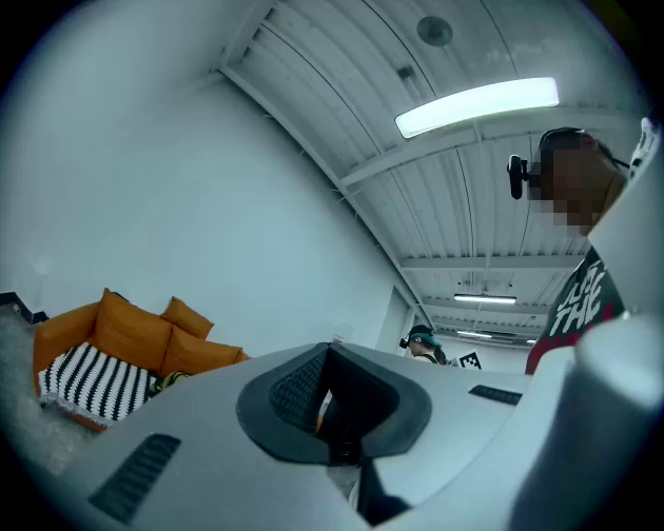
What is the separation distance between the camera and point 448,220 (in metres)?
1.822

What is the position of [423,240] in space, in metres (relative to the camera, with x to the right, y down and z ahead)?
(1.474, -0.404, 2.359)

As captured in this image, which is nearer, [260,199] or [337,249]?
[260,199]

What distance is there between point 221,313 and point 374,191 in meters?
2.142

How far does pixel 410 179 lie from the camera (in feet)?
5.267

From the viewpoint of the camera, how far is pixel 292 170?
5.021 feet

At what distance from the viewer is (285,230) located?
4.798 feet

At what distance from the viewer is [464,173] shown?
48.36 inches

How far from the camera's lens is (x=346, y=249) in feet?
6.816

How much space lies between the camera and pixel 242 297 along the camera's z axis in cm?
115.0

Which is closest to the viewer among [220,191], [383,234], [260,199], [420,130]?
[420,130]

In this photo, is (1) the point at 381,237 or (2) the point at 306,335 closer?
(2) the point at 306,335

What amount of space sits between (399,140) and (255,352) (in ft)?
7.810

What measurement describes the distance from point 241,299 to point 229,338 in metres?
0.321

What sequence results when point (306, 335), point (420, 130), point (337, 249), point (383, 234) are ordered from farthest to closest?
1. point (383, 234)
2. point (337, 249)
3. point (306, 335)
4. point (420, 130)

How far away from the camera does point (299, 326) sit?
152.0cm

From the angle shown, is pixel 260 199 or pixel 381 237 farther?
pixel 381 237

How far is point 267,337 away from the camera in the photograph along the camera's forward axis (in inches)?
49.83

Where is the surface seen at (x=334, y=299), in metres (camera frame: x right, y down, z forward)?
(0.032, 0.414, 1.886)

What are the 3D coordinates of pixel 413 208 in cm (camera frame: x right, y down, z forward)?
(108.7, -76.9, 192.3)

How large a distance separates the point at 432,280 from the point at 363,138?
3096 mm

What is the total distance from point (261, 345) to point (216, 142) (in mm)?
1785

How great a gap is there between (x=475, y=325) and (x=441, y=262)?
377.6 centimetres
